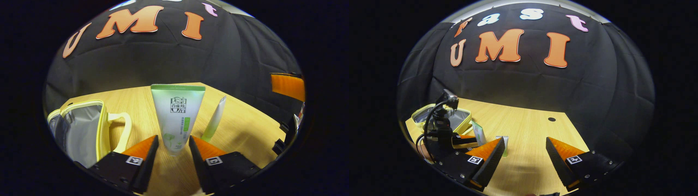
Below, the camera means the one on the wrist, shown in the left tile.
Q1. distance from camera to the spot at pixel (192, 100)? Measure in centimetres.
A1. The camera is 8.3 cm from the spot at pixel (192, 100).

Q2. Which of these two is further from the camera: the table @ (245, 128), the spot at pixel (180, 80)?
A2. The spot at pixel (180, 80) sits farther back.

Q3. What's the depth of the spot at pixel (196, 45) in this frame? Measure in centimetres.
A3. The depth is 48.3 cm.

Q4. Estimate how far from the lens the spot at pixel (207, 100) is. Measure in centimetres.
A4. Around 36.9 cm.

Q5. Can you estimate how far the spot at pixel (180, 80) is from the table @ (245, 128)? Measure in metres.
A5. Approximately 0.519 m.

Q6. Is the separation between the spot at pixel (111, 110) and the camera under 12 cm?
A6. No

